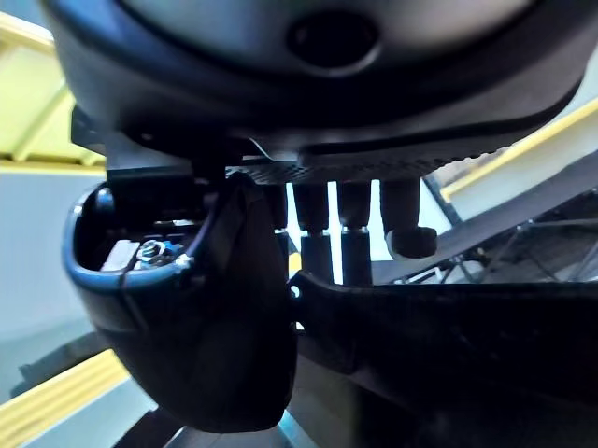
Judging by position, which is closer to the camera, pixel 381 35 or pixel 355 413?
pixel 381 35

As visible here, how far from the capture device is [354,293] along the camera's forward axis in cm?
7.1

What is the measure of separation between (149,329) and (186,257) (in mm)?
15

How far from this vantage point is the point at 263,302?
2.73 inches

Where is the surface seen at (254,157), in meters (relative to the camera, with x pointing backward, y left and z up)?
(-0.066, 0.012, 0.017)

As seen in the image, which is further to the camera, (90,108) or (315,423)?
(315,423)

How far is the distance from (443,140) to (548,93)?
0.019m

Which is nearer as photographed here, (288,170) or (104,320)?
(104,320)

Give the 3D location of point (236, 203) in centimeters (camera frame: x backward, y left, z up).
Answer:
(-6.1, 1.5, 0.5)

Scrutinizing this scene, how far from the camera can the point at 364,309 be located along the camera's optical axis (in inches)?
2.69

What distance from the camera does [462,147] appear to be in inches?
2.51

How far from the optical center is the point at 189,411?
66 millimetres

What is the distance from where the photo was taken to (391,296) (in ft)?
0.206

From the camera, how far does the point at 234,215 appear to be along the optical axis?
0.060 meters

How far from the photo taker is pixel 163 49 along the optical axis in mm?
45

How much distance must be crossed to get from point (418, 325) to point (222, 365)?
0.144 ft

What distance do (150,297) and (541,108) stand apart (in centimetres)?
8.1

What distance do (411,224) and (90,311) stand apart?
0.125 metres

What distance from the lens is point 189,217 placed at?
0.060 meters

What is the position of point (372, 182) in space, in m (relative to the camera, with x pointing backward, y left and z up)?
(-0.142, -0.034, 0.023)
